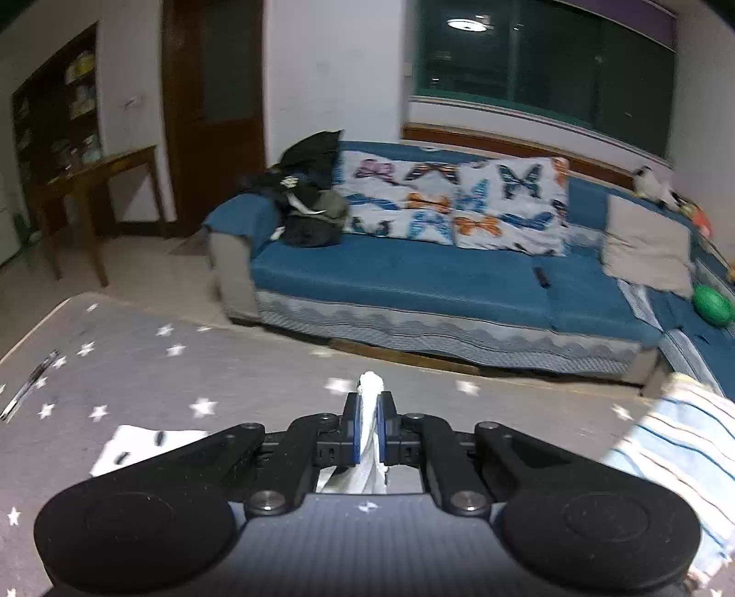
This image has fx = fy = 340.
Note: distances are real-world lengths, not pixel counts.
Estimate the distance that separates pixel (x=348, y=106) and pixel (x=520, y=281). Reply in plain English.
The direct distance between pixel (x=348, y=106) and pixel (x=520, y=281) works out to 1.288 meters.
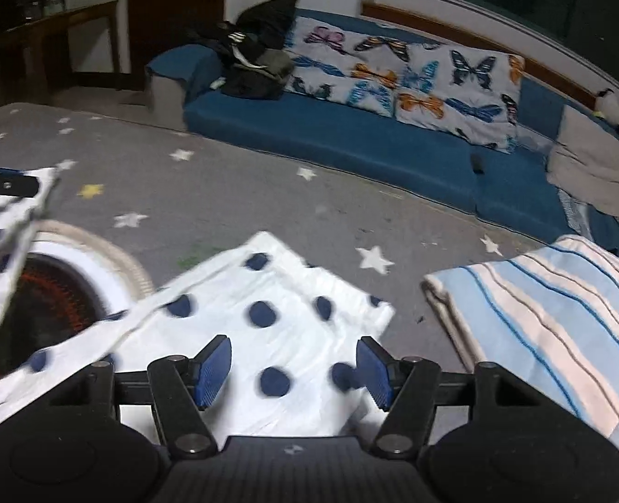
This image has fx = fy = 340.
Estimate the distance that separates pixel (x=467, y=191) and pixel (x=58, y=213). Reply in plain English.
The direct distance between pixel (x=467, y=191) and pixel (x=58, y=213) works out to 1.114 meters.
